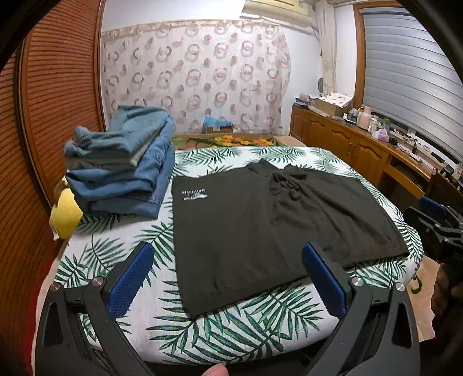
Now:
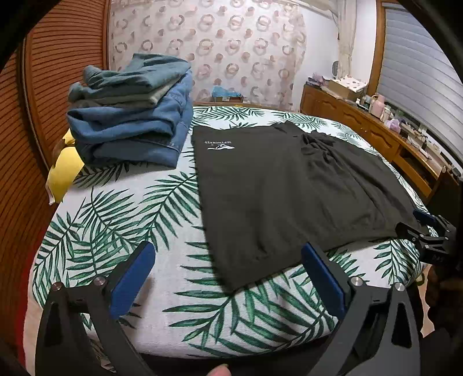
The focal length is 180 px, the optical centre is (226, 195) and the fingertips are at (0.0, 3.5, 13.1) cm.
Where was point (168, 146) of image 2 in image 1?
[150, 201]
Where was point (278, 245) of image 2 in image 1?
[231, 285]
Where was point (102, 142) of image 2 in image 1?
[96, 199]
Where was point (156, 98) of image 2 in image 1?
[135, 160]
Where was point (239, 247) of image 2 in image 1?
[198, 286]
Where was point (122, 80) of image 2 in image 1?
[106, 146]
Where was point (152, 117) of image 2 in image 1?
[134, 177]
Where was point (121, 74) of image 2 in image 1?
[106, 136]
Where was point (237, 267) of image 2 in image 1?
[196, 301]
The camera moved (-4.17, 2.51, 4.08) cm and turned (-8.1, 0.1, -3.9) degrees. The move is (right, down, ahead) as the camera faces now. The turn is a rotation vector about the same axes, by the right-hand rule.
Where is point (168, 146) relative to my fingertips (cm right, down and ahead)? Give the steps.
Match in image 1: (150, 201)
Lens distortion: too large to triangulate
Depth: about 20.3 cm
Right of the camera: about -7.0 cm
Down from the camera: about -5.8 cm
From the fingertips = (right, down, depth) - fingertips = (-7.0, -5.8, 20.3) - (0.0, 3.5, 13.1) = (-7.0, -9.3, 7.2) cm
If I closed now, would that point be between the fingertips? no
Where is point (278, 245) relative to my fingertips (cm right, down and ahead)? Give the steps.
Match in image 1: (231, 285)
Lens distortion: small
With the camera's turn undone = (231, 285) rotated by (8.1, -0.1, 3.9) degrees = (225, 255)
Shift in x = 225 - 278 = -53 px
Pixels from centre = 225 - 226 = -1 px
Depth = (focal length * move right - pixels from centre * move ahead) / shift = (180 * (-4.17) - (-1) * 4.08) / (-53) = (-750.6 - (-4.08)) / (-53) = -746.52 / (-53) = 14.1 cm
Right of the camera: about 4.3 cm
Down from the camera: about 4.2 cm
From the fingertips = (right, down, depth) - fingertips = (4.3, 4.2, 14.1) - (0.0, 3.5, 13.1) = (4.3, 0.7, 1.0) cm
If I closed now, would that point be between the fingertips? maybe
